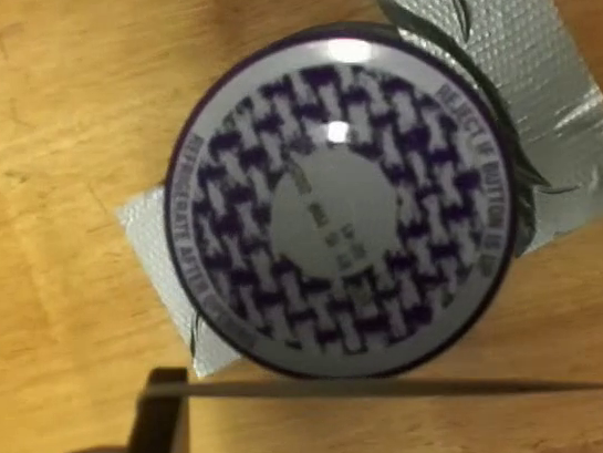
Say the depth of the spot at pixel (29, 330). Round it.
Around 30 cm.

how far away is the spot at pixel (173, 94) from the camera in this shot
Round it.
28 cm or so.

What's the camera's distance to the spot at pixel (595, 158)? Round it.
27 cm or so.

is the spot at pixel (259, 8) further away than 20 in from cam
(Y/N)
N

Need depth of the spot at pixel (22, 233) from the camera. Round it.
Somewhere near 29 cm.

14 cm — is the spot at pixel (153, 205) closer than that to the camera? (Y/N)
N

